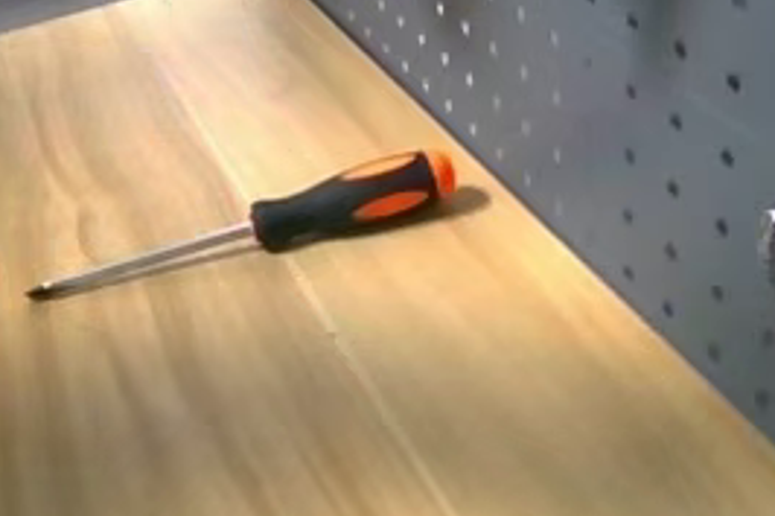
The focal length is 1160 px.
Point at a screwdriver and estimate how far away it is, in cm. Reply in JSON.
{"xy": [388, 190], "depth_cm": 47.3}
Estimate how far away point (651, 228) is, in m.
0.381
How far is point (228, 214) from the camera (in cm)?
50.4
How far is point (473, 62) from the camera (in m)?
0.484
